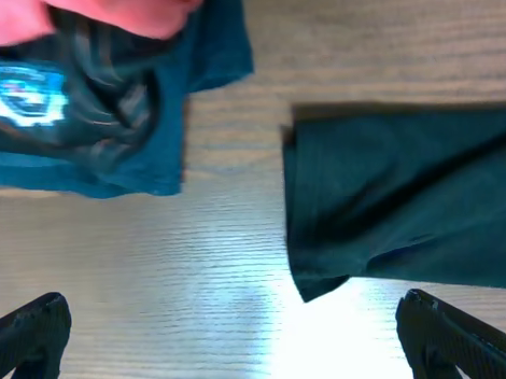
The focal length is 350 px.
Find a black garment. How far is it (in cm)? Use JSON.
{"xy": [431, 192], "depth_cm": 26.3}
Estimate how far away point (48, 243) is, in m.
0.303
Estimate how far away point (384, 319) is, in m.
0.285
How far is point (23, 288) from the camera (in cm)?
31.3
